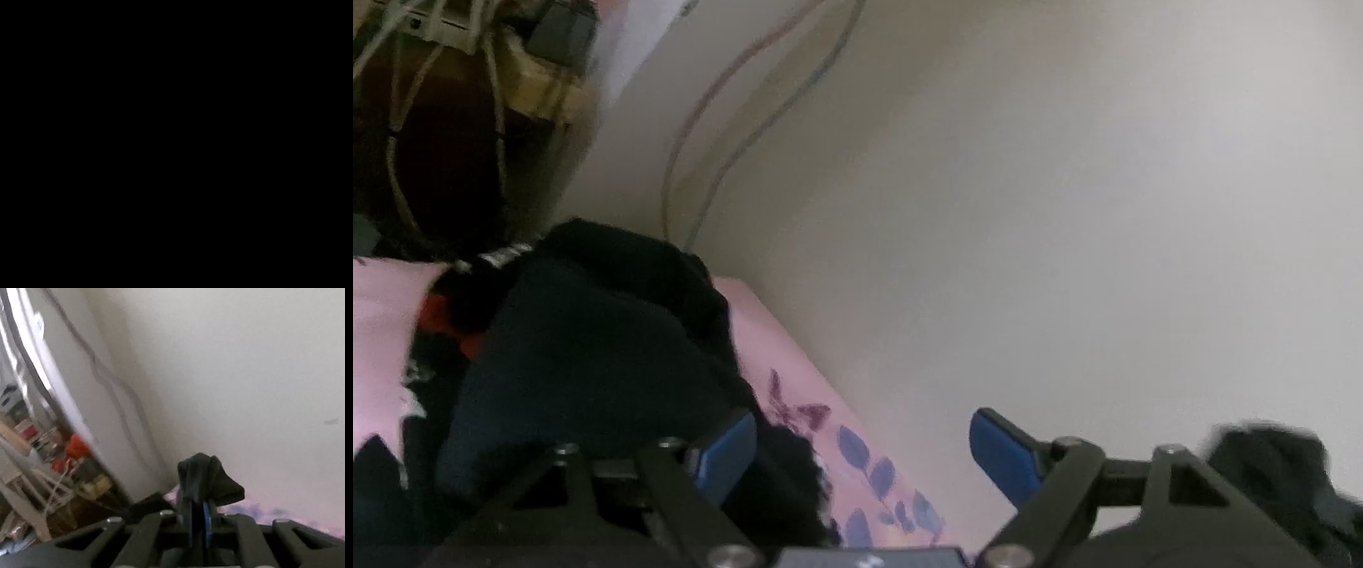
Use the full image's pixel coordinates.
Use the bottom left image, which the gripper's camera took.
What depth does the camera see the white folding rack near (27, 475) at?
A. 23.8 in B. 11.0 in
A
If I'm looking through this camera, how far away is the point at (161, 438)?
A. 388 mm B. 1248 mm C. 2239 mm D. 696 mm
D
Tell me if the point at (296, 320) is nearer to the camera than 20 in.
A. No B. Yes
B
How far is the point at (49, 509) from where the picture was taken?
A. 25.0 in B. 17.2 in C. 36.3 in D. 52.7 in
A
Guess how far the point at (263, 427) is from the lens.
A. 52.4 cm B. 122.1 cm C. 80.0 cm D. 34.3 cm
D
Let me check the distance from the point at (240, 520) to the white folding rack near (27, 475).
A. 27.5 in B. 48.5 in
A
